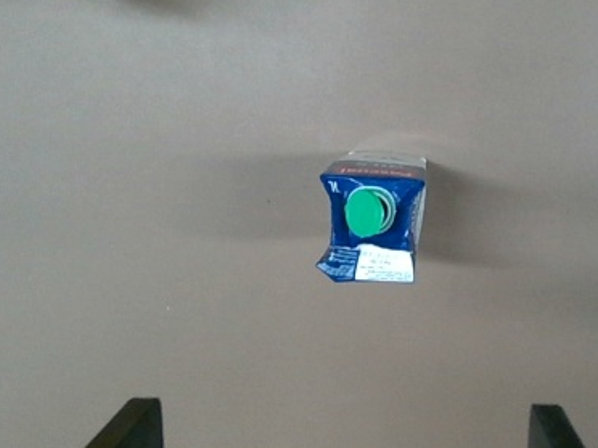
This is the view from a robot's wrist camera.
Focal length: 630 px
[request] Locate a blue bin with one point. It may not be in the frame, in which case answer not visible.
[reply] not visible
[request] Locate the milk and estimate the distance from the camera (cm). It may not be in the frame, in which case answer not visible.
[reply] [373, 220], 40.4 cm
